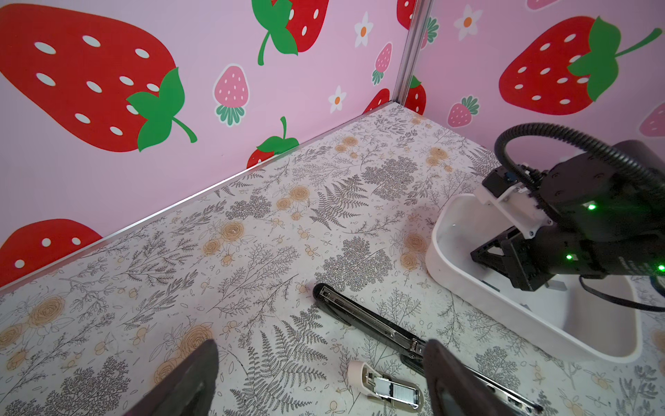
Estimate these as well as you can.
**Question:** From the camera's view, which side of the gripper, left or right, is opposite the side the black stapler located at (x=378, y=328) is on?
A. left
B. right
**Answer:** A. left

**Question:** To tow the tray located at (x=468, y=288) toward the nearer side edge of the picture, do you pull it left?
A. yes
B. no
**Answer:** B. no

